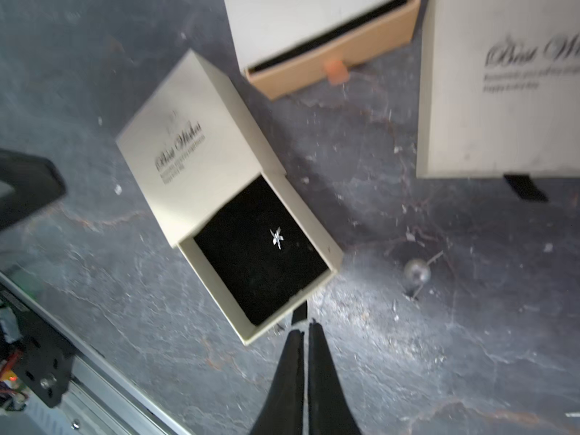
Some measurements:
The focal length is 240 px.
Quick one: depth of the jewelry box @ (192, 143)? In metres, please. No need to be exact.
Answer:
It's about 0.15 metres away.
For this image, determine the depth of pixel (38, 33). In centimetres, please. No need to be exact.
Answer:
Maybe 24 centimetres.
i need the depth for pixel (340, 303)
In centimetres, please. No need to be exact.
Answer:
Somewhere near 16 centimetres.
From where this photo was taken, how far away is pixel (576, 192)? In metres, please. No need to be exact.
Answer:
I'd estimate 0.11 metres.
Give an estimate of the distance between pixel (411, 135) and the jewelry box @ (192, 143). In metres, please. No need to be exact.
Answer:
The distance is about 0.13 metres.
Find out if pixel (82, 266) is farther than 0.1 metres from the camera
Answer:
Yes.
